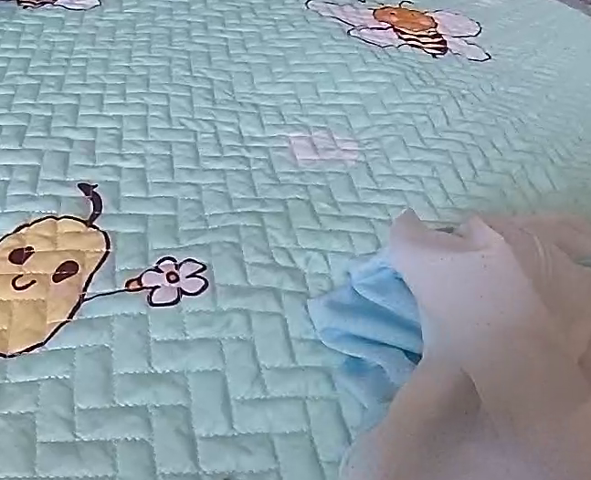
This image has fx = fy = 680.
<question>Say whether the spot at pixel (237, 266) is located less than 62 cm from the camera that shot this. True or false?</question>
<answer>true</answer>
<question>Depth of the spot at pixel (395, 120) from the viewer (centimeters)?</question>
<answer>46.7 cm</answer>
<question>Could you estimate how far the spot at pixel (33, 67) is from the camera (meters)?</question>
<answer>0.451 m</answer>
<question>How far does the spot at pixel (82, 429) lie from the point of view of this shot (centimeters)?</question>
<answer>23.3 cm</answer>
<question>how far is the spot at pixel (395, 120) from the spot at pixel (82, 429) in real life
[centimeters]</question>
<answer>31.3 cm</answer>
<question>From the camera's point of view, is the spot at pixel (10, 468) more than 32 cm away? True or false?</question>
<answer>false</answer>
